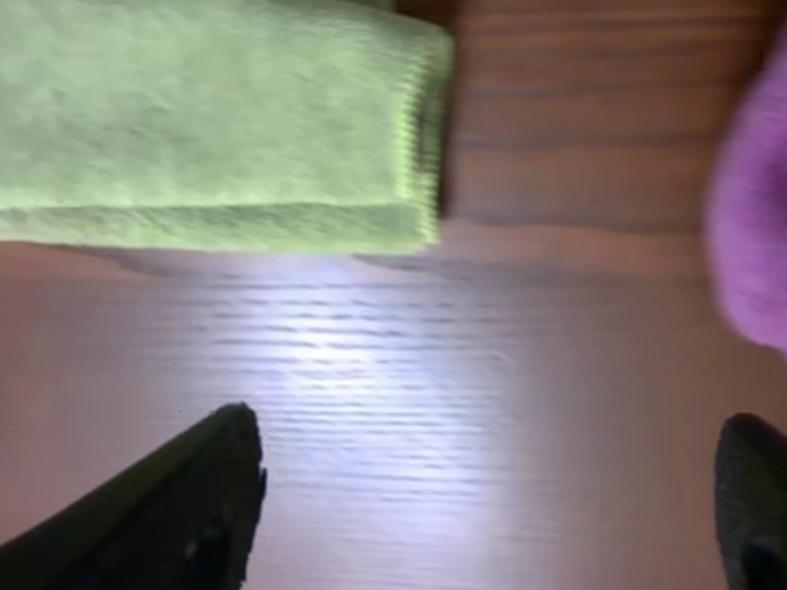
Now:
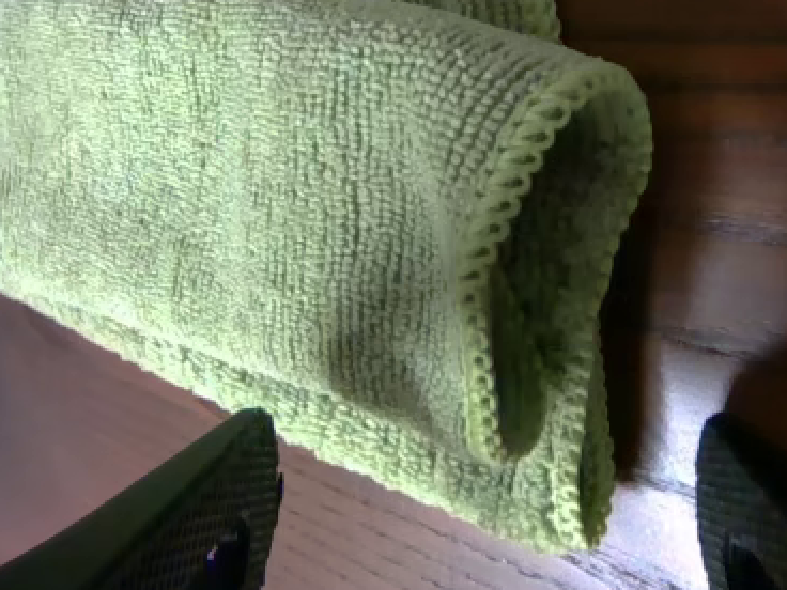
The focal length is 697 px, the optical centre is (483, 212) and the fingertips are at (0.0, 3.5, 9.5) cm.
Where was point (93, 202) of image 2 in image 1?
[77, 126]
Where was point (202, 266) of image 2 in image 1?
[201, 149]
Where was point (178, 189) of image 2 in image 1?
[169, 108]
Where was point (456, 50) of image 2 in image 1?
[380, 22]
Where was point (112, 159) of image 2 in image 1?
[95, 96]
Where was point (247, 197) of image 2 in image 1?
[241, 104]
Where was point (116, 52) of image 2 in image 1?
[109, 25]
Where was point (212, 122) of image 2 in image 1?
[201, 65]
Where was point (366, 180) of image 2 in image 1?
[337, 86]
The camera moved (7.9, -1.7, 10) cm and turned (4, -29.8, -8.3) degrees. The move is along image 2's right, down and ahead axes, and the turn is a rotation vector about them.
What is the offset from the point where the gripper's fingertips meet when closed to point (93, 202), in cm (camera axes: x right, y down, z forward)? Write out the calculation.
In image 1: (77, 126)
Lens distortion: small
With the camera's turn undone = (77, 126) rotated by (-4, 29.8, 8.3) degrees = (489, 159)
Shift in x = 489 − 93 = 396 px
Pixels from centre = 489 − 483 = 6 px
Depth = (focal length × move right − pixels from centre × move ahead) ÷ shift = (697 × 7.9 − 6 × 10) ÷ 396 = (5506.3 − 60) ÷ 396 = 5446.3 ÷ 396 = 13.8 cm
Right of the camera = (x − centre x) × depth ÷ focal length = (93 − 483) × 13.8 ÷ 697 = -7.7 cm
Down from the camera = (y − centre y) × depth ÷ focal length = (202 − 212) × 13.8 ÷ 697 = -0.2 cm
From the fingertips = (right, down, depth) − fingertips = (-7.7, -0.2, 13.8) − (0.0, 3.5, 9.5) = (-7.7, -3.7, 4.3) cm
Between the fingers? no
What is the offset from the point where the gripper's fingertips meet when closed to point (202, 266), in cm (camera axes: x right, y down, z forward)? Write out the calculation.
In image 1: (201, 149)
Lens distortion: small
With the camera's turn undone = (201, 149) rotated by (-4, 29.8, 8.3) degrees = (585, 189)
Shift in x = 585 − 202 = 383 px
Pixels from centre = 585 − 483 = 102 px
Depth = (focal length × move right − pixels from centre × move ahead) ÷ shift = (697 × 7.9 − 102 × 10) ÷ 383 = (5506.3 − 1020) ÷ 383 = 4486.3 ÷ 383 = 11.7 cm
Right of the camera = (x − centre x) × depth ÷ focal length = (202 − 483) × 11.7 ÷ 697 = -4.7 cm
Down from the camera = (y − centre y) × depth ÷ focal length = (266 − 212) × 11.7 ÷ 697 = 0.9 cm
From the fingertips = (right, down, depth) − fingertips = (-4.7, 0.9, 11.7) − (0.0, 3.5, 9.5) = (-4.7, -2.6, 2.2) cm
Between the fingers? no
